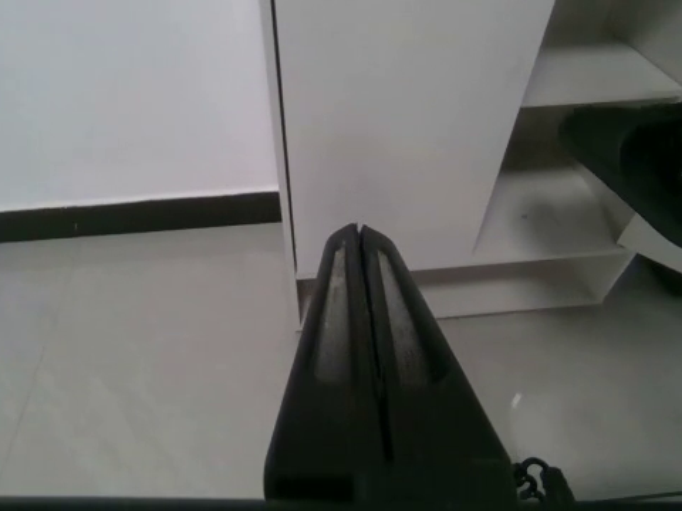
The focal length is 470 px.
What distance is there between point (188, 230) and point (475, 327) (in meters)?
0.42

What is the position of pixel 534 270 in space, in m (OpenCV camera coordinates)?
(0.258, 0.020, 0.626)

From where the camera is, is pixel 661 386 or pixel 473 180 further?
pixel 661 386

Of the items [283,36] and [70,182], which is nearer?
[283,36]

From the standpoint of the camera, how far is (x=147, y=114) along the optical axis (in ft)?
1.81

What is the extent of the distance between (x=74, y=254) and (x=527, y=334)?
62.7 centimetres

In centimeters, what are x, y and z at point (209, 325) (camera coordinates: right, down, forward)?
(-16.8, 8.9, 58.0)

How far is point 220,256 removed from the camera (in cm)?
64.5

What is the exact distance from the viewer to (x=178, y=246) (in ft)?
2.14

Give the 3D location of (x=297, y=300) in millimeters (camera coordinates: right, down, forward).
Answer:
(-51, 51, 527)

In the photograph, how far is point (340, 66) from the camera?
335mm

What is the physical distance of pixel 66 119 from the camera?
0.54m

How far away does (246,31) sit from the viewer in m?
0.51

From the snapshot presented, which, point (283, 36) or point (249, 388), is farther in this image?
point (249, 388)

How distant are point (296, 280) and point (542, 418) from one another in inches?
12.57

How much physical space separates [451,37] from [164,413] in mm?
469

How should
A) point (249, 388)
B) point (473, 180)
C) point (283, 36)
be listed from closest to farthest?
point (283, 36), point (473, 180), point (249, 388)

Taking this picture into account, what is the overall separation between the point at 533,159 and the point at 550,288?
17.4cm

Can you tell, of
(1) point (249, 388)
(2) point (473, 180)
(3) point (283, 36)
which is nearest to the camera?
(3) point (283, 36)

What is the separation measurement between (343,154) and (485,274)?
1.022ft

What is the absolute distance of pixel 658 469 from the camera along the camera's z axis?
19.46 inches

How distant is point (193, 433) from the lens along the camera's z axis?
495 millimetres

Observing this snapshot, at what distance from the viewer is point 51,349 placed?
0.55 metres
